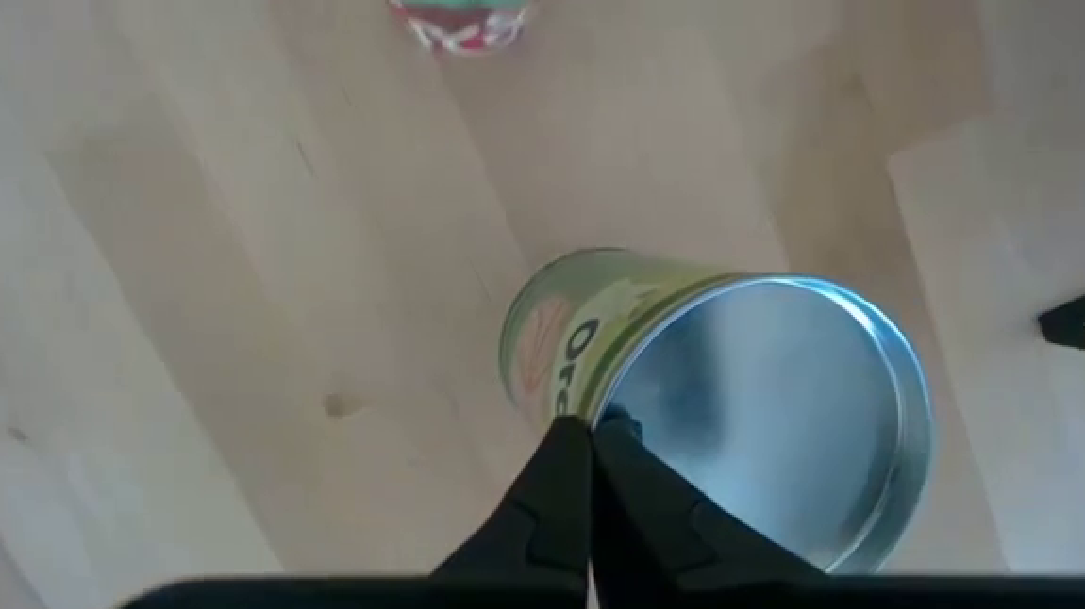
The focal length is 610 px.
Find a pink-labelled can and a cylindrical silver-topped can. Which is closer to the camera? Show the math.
Pink-labelled can: pixel (446, 34), depth ≈ 20.9 cm
Cylindrical silver-topped can: pixel (759, 368), depth ≈ 12.4 cm
Compare the depths: 12.4 < 20.9
Closer: cylindrical silver-topped can
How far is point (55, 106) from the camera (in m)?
0.210
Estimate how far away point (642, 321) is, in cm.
11.2
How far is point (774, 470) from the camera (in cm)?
12.9
